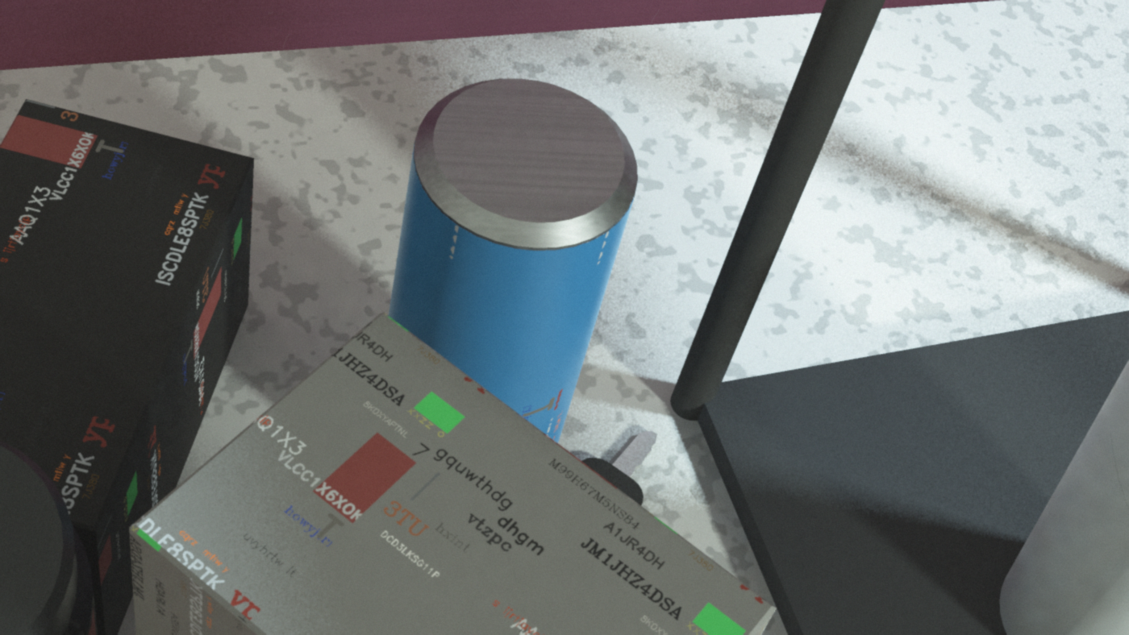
Q1. How much is the distance from pixel 456,289 to pixel 23,230?
[A] 19 centimeters
[B] 12 centimeters
[C] 46 centimeters
[D] 29 centimeters
A1. B

Q2. Given 20 centimeters, is the can at 513,237 nearer the camera than that?
[A] Yes
[B] No
A2. B

Q3. Is pixel 197,151 nearer to the camera than pixel 868,92, or the other way round?
[A] pixel 197,151
[B] pixel 868,92
A3. A

